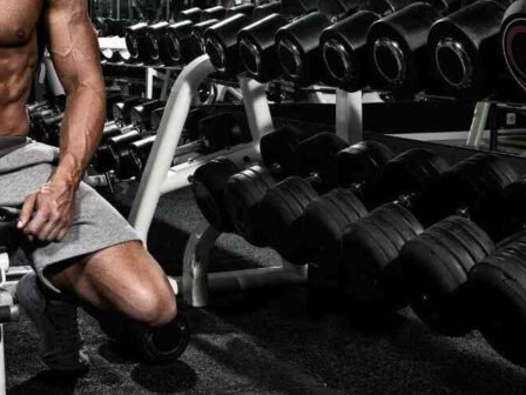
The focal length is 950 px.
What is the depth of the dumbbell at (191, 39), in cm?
330.1
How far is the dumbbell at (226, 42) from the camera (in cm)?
275.6
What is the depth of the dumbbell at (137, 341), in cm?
236.7
